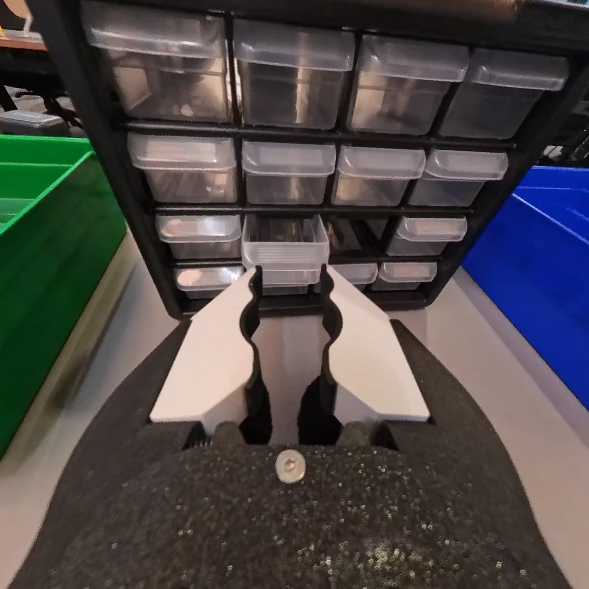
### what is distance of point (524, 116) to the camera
Approximately 0.151 m.

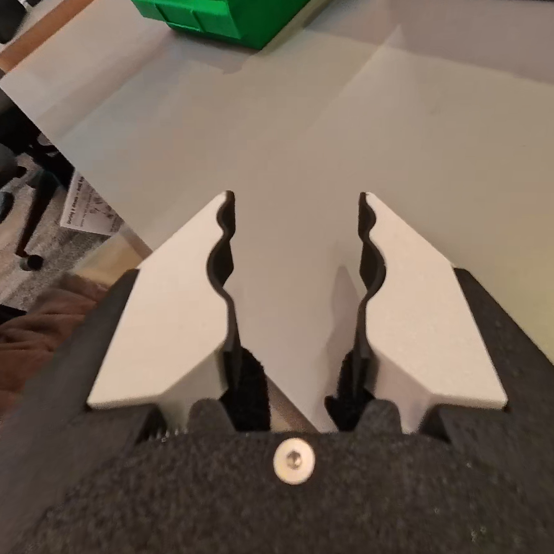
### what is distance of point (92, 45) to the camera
Approximately 0.484 m.

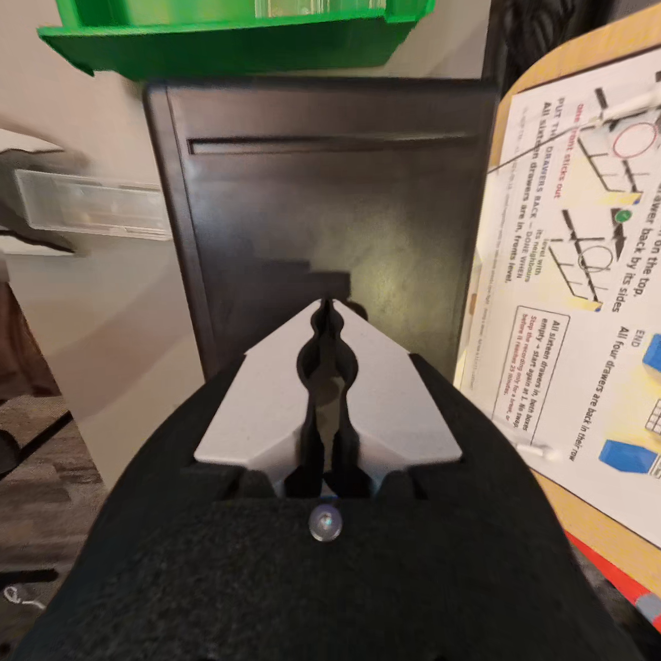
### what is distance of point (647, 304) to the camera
Approximately 0.164 m.

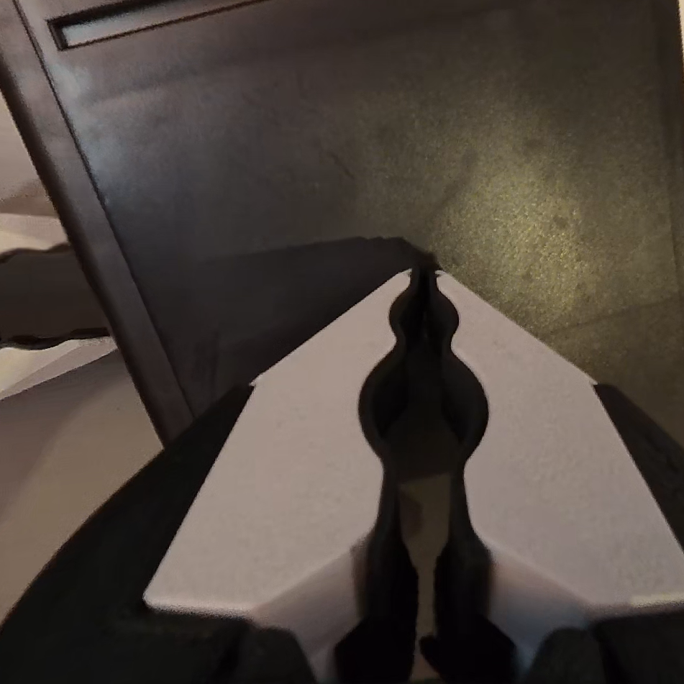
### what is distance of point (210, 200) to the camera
Approximately 0.147 m.

